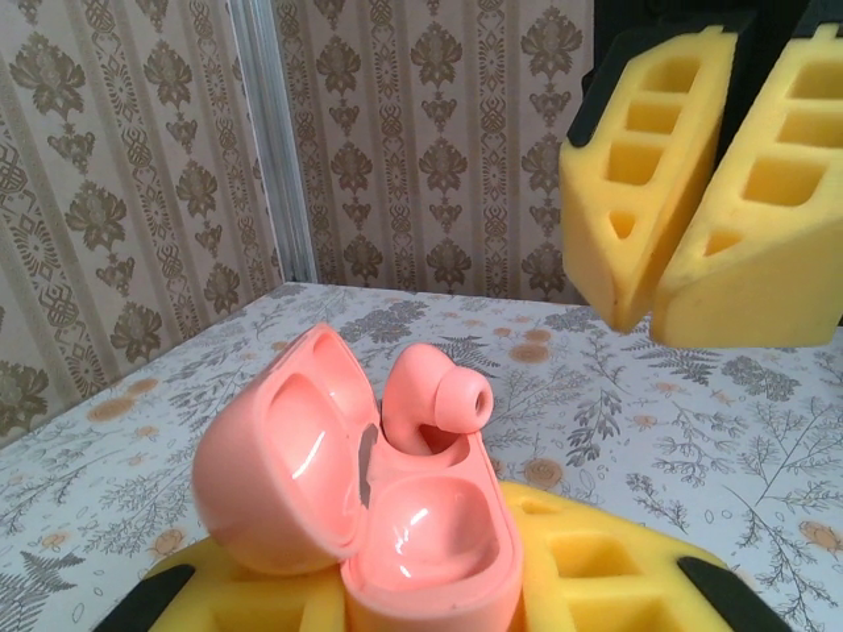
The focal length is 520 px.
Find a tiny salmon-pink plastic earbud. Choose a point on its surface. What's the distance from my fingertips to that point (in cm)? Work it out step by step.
Where the fingertips would meet: pixel (435, 504), depth ≈ 9.4 cm
Tiny salmon-pink plastic earbud: pixel (437, 400), depth ≈ 9.1 cm
Ahead = object depth - fingertip depth = 9.1 - 9.4 = -0.3 cm
Right of the fingertips ≈ 0.0 cm
Down from the fingertips ≈ -1.9 cm
Total distance = sqrt(ahead^2 + right^2 + down^2) = sqrt((-0.3)^2 + 0.0^2 + (-1.9)^2) = 1.9 cm
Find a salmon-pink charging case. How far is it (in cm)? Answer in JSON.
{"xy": [437, 514], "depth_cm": 7.4}
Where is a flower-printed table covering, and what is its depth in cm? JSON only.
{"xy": [713, 448], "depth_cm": 37.3}
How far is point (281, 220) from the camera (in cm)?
79.5
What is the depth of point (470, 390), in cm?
9.1
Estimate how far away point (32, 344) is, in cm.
49.1
